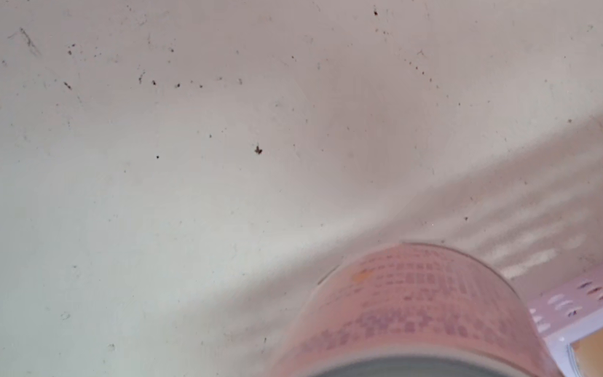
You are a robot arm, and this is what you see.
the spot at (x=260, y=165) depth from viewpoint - 27 cm
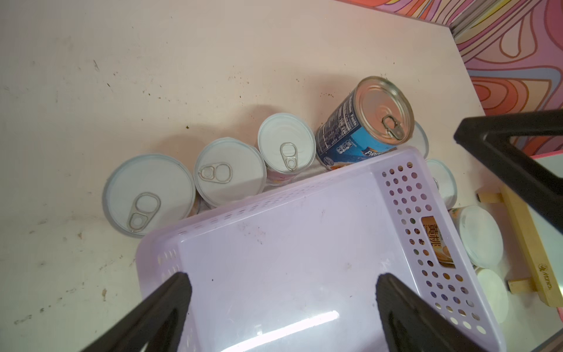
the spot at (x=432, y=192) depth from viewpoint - 26 cm
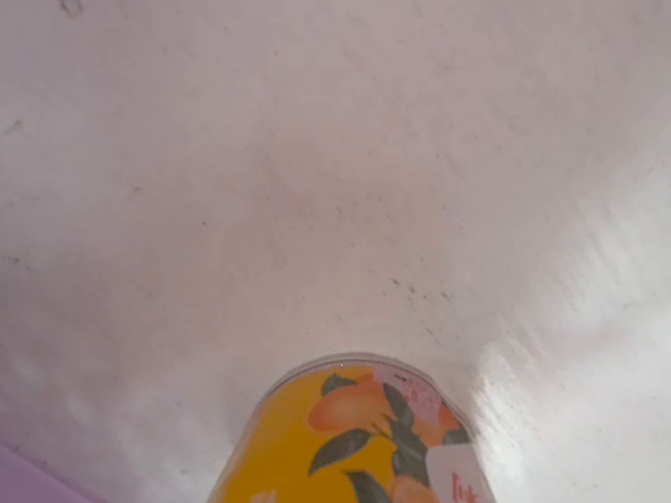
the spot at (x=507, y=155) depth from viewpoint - 12 cm
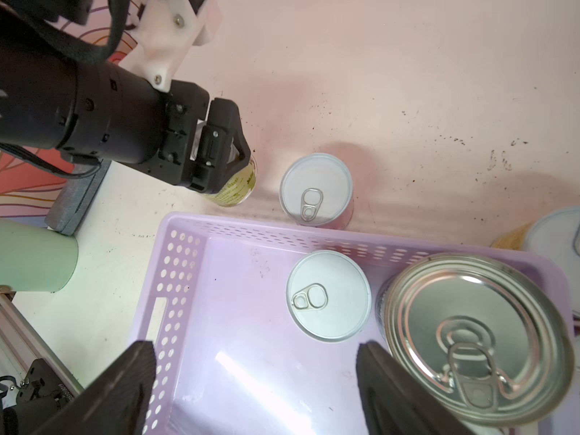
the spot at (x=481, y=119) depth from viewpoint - 30 cm
